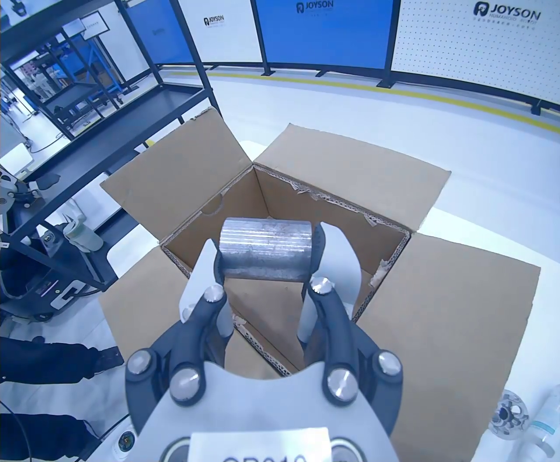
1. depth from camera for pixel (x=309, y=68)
234.2 centimetres
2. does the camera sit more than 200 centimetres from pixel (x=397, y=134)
No
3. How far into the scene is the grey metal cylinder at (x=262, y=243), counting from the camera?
10.9 centimetres
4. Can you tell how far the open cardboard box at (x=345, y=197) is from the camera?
31.1 centimetres
